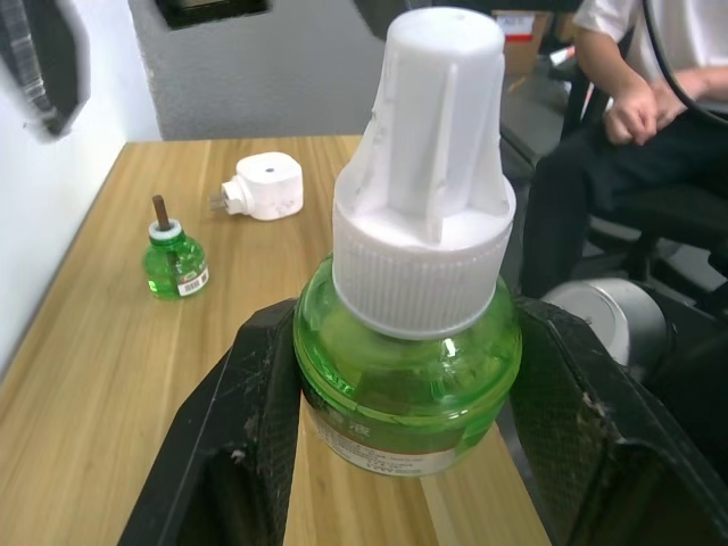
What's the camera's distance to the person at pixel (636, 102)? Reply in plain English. The person at pixel (636, 102) is at a depth of 33.2in.
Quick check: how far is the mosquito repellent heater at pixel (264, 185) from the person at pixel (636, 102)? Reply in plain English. A string stretched from the mosquito repellent heater at pixel (264, 185) to the person at pixel (636, 102) would measure 31.2in.
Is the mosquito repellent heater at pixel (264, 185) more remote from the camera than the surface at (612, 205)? No
